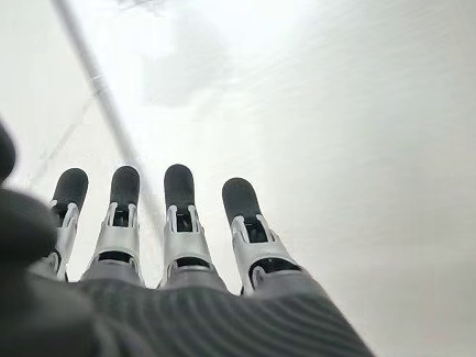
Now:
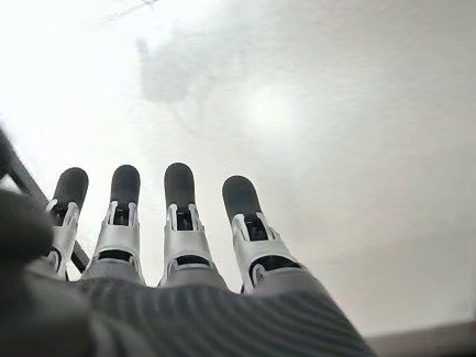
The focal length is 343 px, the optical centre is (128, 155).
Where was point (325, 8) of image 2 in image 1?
out of view
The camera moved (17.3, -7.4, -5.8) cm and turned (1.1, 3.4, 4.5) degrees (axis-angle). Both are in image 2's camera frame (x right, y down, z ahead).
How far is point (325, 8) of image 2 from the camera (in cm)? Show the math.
Same point in image 1: out of view, so can't triangulate
Depth by eye ≈ 37.1 cm
